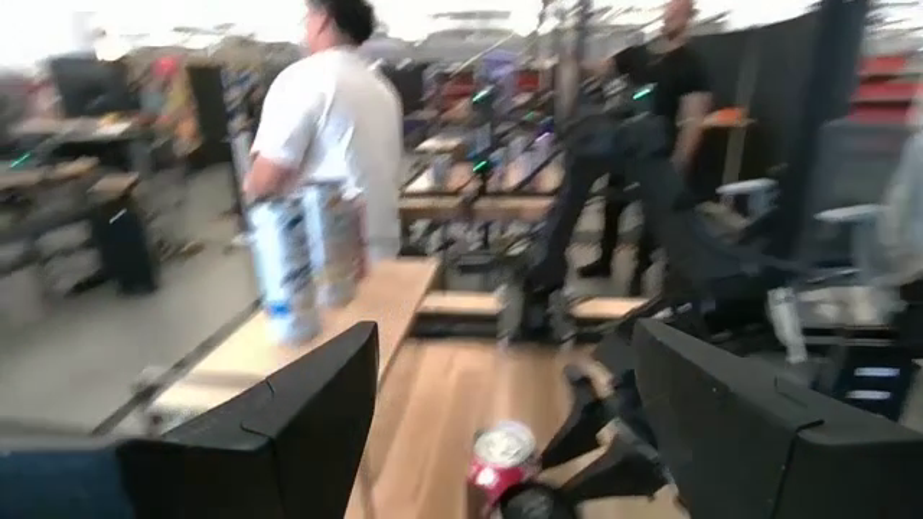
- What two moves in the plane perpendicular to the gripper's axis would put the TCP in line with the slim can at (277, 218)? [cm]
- Left by 20.0 centimeters, down by 6.1 centimeters
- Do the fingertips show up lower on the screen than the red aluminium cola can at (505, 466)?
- No
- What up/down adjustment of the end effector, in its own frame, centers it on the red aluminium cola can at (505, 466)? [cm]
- Down by 23.1 centimeters
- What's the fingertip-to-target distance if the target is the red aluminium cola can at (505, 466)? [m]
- About 0.310 meters
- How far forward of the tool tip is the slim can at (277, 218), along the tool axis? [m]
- About 0.359 meters
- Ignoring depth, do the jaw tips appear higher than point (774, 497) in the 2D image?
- Yes
